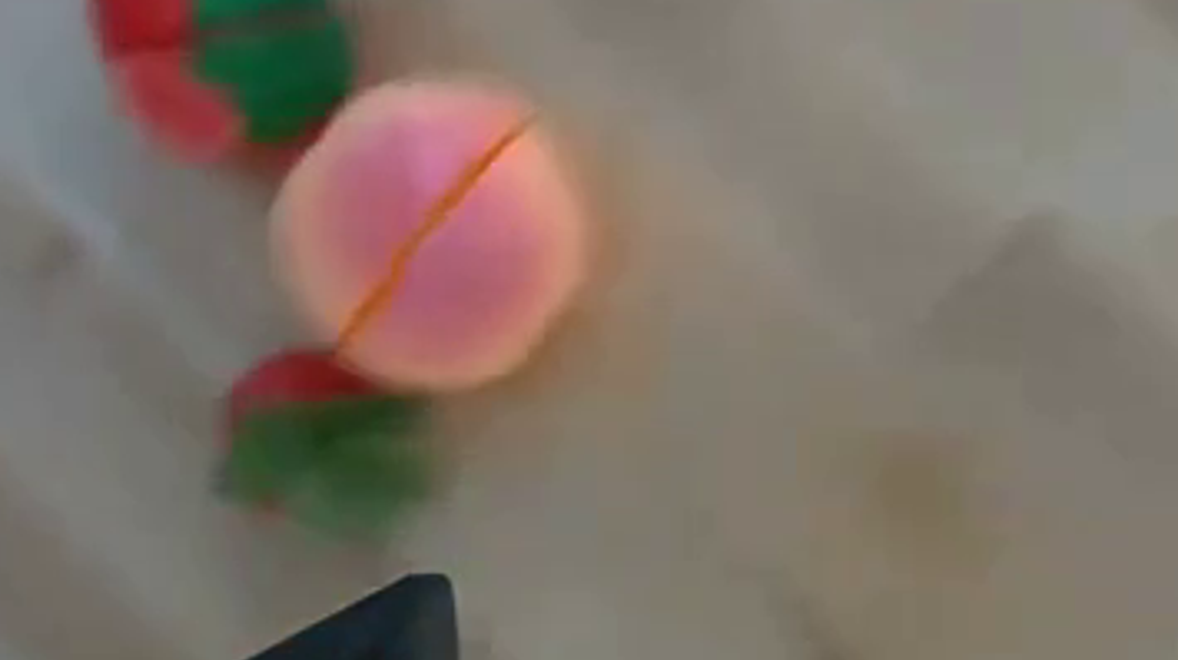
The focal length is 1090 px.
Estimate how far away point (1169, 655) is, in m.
0.206
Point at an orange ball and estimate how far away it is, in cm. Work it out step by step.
Pixel: (429, 223)
Edges: (341, 113), (529, 354)
Apparent span = √((529 - 341)² + (354 - 113)²) = 306 px
Actual span ≈ 5.0 cm
Distance from the camera = focal length × actual span / apparent span = 1090 × 5.0 / 306 = 17.8 cm
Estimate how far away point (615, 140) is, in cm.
21.5
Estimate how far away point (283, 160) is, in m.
0.218
